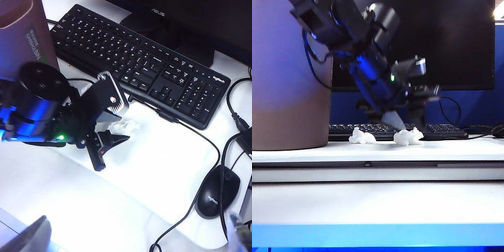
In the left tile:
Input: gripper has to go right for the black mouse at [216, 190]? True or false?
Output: true
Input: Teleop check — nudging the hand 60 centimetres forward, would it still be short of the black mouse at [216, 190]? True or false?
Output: false
